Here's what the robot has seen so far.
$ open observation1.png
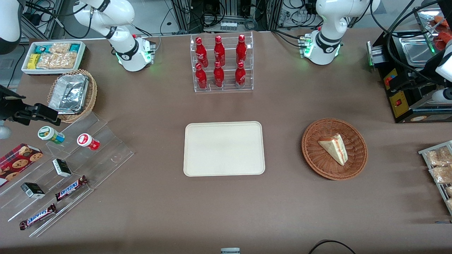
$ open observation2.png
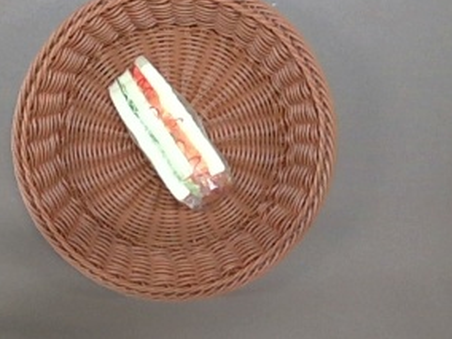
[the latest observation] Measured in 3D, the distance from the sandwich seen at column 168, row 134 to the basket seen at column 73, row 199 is 0.139 meters.
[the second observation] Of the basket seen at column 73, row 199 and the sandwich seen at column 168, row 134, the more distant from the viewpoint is the basket.
